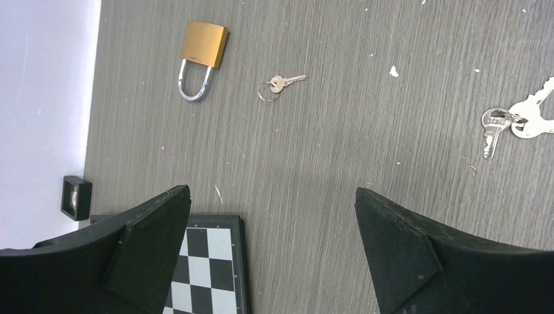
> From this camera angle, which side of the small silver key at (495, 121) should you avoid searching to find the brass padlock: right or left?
right
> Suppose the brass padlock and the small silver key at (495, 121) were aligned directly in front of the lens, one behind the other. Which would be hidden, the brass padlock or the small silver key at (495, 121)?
the brass padlock
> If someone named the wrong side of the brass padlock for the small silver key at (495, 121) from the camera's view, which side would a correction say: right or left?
right
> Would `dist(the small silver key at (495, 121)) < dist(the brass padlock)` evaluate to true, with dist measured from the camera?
yes
